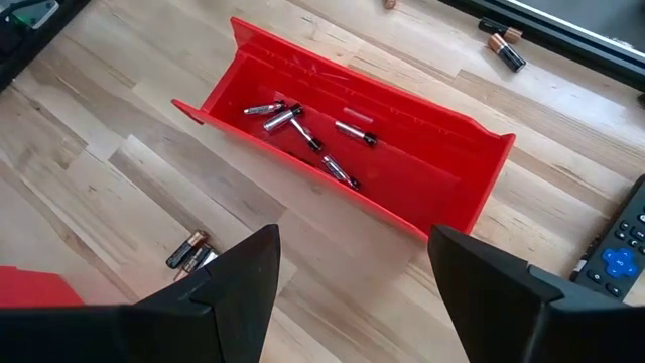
pixel (519, 253) ↔ the red tray seen at (442, 151) distance: 12.6 centimeters
the red tray seen at (442, 151) depth from viewpoint: 31.3 centimeters
depth reading for pixel (143, 23): 46.3 centimeters
